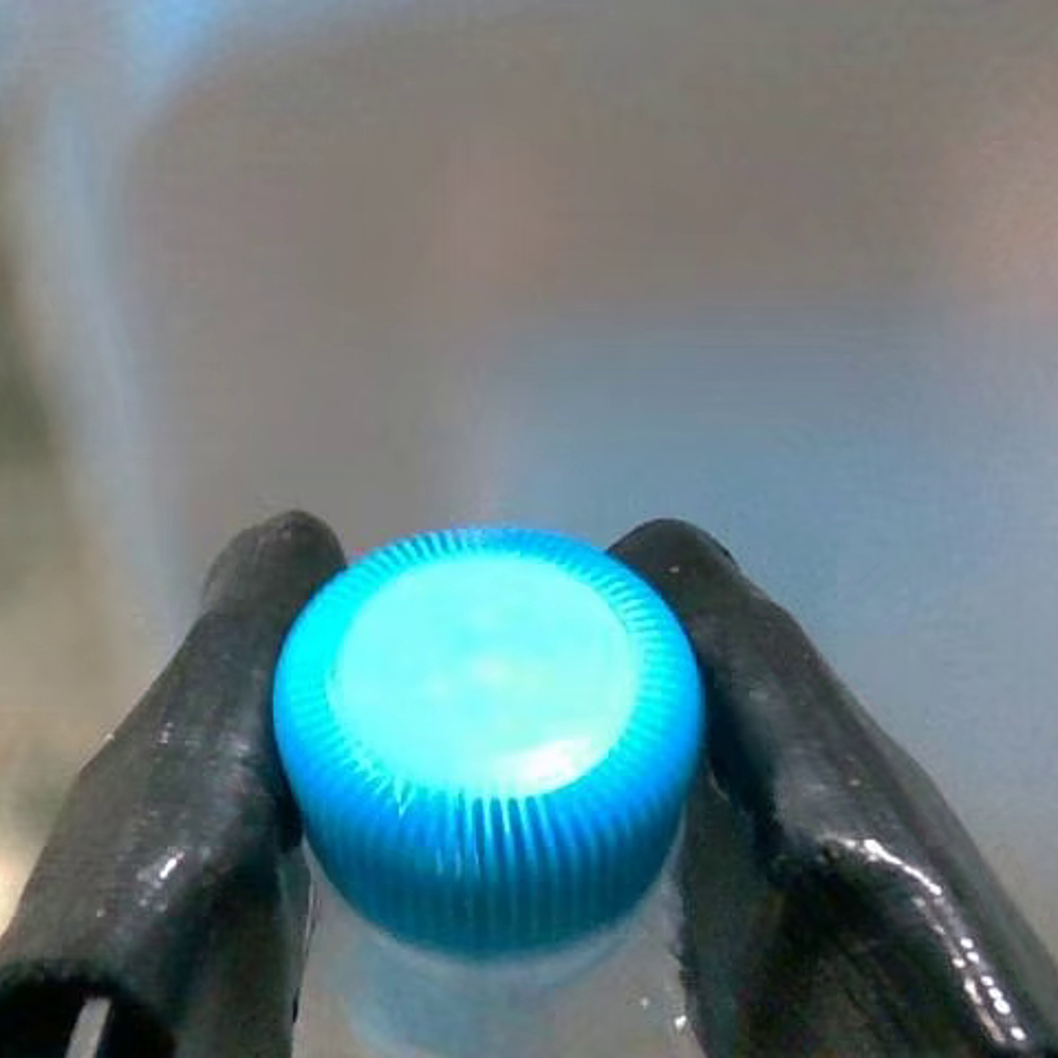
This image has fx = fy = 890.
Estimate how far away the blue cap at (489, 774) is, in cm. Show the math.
Actual size ≈ 3.4 cm
Opposite edges: (489, 530), (489, 953)
Size in pixels = 953 - 530 = 423 px
Distance = focal length · actual size / size in pixels = 890 · 3.4 / 423 = 7.2 cm
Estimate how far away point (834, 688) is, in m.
0.066
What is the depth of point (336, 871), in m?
0.065
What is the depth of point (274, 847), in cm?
6.0
